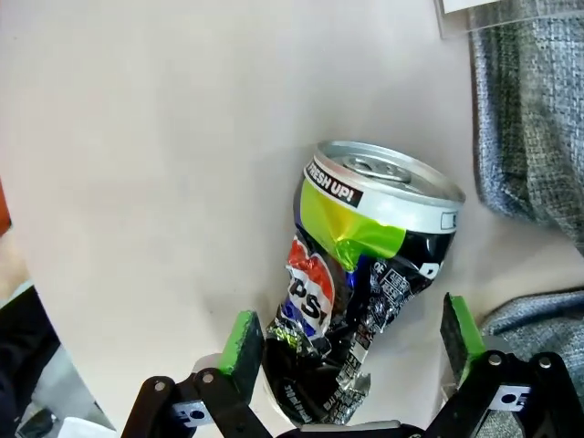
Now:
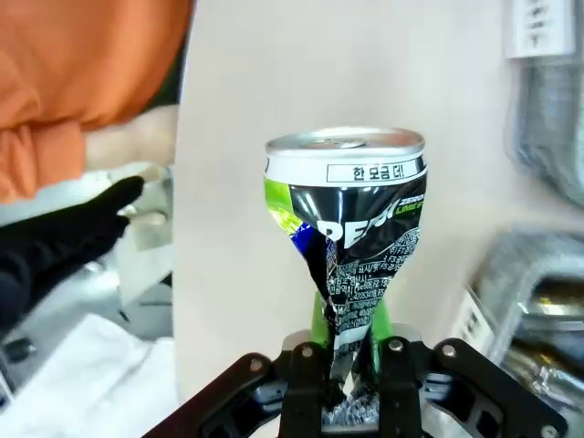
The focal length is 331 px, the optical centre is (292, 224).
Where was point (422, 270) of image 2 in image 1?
[378, 388]
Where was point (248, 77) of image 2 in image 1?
[53, 182]
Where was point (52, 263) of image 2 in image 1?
[25, 356]
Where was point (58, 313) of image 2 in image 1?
[63, 379]
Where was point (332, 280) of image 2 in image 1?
moved
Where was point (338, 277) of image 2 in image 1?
moved
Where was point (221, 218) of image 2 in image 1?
[108, 356]
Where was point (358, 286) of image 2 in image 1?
moved
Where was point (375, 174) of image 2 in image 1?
moved
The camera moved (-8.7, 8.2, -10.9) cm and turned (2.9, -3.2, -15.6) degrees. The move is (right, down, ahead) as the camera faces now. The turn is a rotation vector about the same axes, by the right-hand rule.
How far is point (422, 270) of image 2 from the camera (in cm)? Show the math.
Match in image 1: (378, 388)
Lens distortion: too large to triangulate
Depth: about 28.7 cm
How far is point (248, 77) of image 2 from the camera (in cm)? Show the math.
Match in image 1: (53, 182)
Lens distortion: too large to triangulate
Depth: about 28.5 cm
